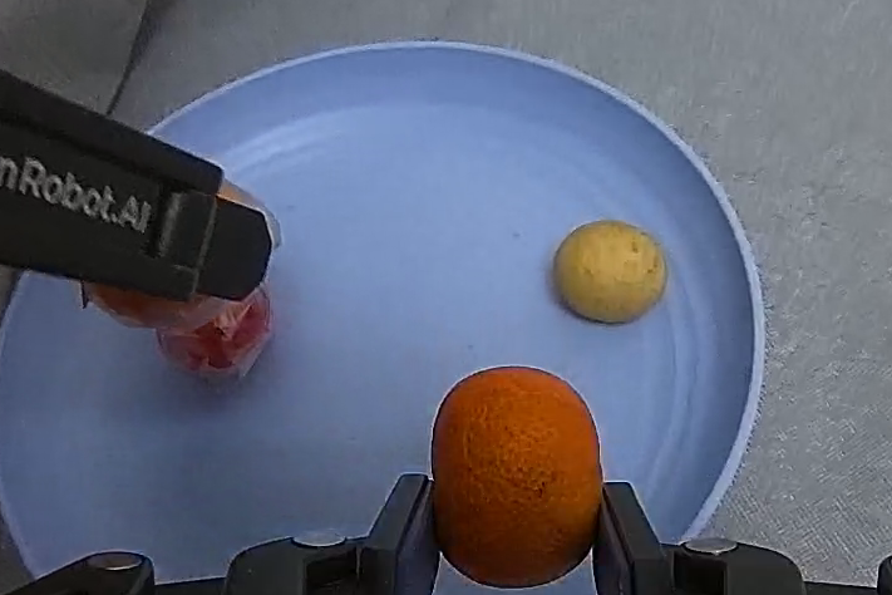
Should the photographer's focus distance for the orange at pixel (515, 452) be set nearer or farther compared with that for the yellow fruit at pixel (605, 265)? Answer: Nearer.
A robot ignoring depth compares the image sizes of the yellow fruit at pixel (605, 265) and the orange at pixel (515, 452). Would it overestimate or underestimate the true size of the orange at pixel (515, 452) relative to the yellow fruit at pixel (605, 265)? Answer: Overestimate.
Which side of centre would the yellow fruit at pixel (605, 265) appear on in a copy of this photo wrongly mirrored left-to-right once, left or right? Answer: Left.
